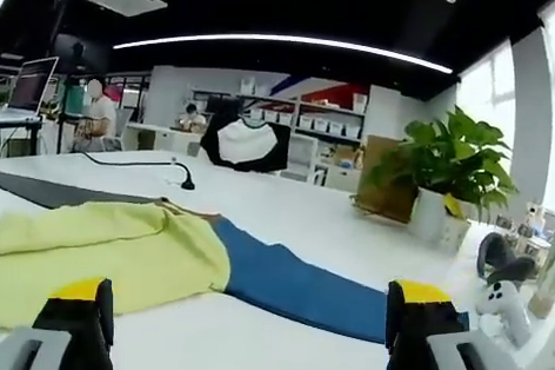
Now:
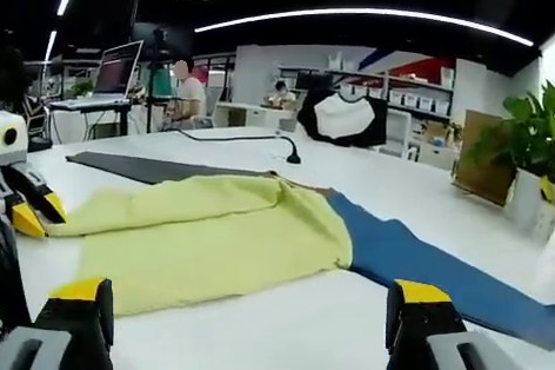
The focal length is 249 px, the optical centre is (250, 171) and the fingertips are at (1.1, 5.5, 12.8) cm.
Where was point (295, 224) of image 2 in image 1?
[177, 250]
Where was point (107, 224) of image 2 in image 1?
[9, 247]
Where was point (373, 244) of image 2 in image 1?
[251, 268]
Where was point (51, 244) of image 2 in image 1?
out of view
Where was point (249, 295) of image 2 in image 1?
[128, 316]
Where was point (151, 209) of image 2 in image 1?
[46, 233]
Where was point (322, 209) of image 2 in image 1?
[205, 235]
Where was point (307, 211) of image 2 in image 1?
[188, 237]
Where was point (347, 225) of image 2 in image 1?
[228, 250]
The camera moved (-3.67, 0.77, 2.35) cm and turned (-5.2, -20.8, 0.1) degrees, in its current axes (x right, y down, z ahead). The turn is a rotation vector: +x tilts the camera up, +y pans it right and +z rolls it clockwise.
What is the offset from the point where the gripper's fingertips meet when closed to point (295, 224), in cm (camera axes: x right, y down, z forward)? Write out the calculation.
Match in image 1: (177, 250)
Lens distortion: too large to triangulate
Depth by eye ≈ 30.8 cm
Right of the camera ≈ 5.8 cm
Down from the camera ≈ 6.8 cm
From the fingertips = (right, down, depth) − fingertips = (5.8, 6.8, 30.8) − (1.1, 5.5, 12.8) = (4.7, 1.3, 18.0) cm
Would closing now pinch that exact spot? no
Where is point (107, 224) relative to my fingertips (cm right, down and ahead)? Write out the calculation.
Match in image 1: (9, 247)
Lens distortion: too large to triangulate
Depth by eye ≈ 23.7 cm
Right of the camera ≈ -15.7 cm
Down from the camera ≈ 5.8 cm
From the fingertips = (right, down, depth) − fingertips = (-15.7, 5.8, 23.7) − (1.1, 5.5, 12.8) = (-16.8, 0.3, 10.9) cm
Would closing now pinch that exact spot? no
